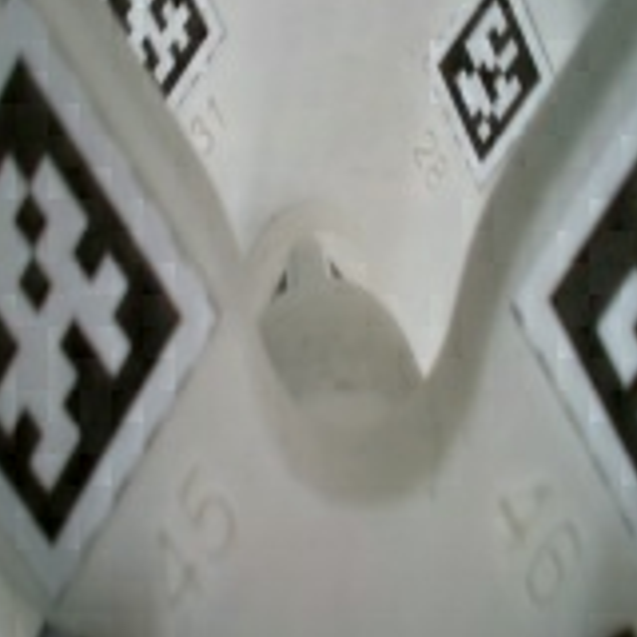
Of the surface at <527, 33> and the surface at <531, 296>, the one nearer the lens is the surface at <531, 296>.
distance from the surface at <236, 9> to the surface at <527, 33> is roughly 7.7 cm
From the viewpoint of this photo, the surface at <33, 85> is 4.9 cm away.
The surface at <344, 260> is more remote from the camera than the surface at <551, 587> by 11.1 cm.
